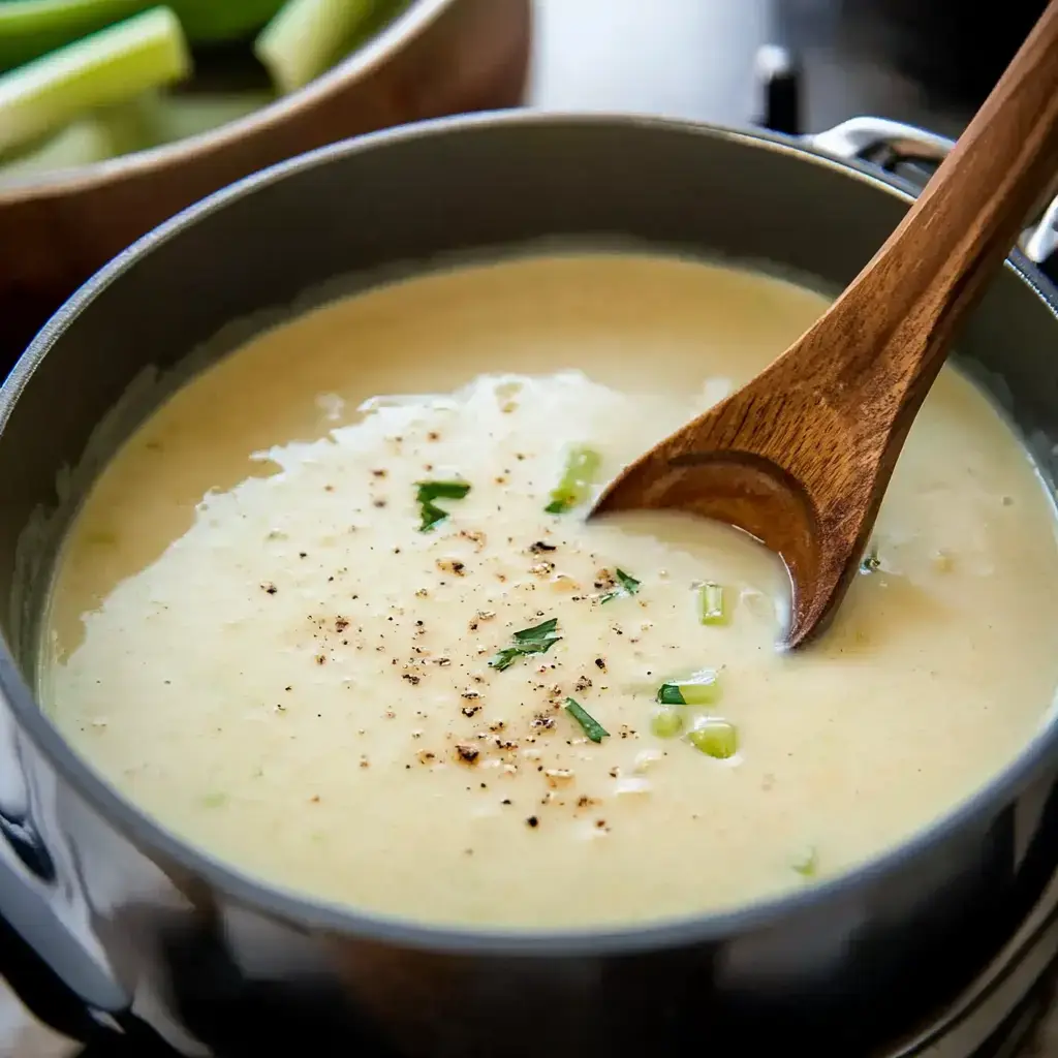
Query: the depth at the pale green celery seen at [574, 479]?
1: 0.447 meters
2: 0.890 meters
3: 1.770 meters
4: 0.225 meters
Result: 1
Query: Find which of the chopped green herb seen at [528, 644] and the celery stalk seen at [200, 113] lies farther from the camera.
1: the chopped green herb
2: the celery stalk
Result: 2
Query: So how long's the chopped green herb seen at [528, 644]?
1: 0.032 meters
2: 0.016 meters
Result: 2
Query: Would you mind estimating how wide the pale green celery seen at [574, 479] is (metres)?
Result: 0.007 meters
